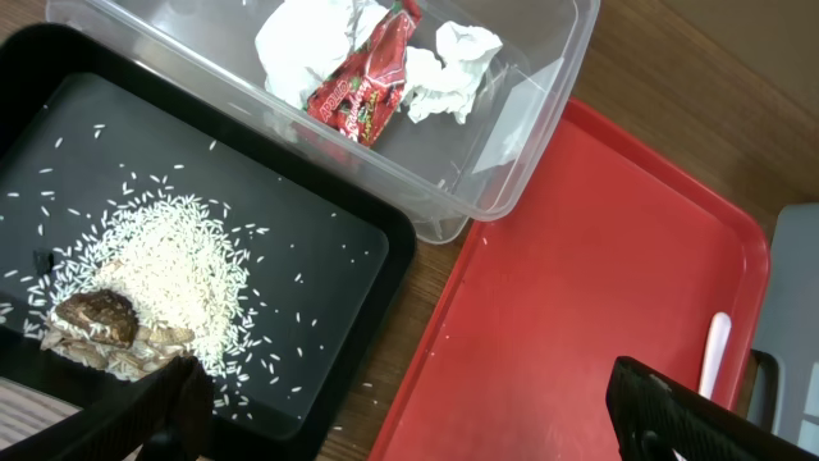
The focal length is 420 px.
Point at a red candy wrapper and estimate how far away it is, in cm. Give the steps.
Location: (353, 103)
Edge pixels: (355, 51), (402, 94)
Size in the image = √((402 - 355)² + (94 - 51)²) = 64 px
Real size ≈ 4.5 cm
Distance = focal length · real size / size in the image = 420 · 4.5 / 64 = 29.5 cm
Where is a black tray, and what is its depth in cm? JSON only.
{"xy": [339, 238], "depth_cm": 30.9}
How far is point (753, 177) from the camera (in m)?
0.43
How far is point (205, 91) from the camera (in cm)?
24.4
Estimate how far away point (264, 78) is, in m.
0.30
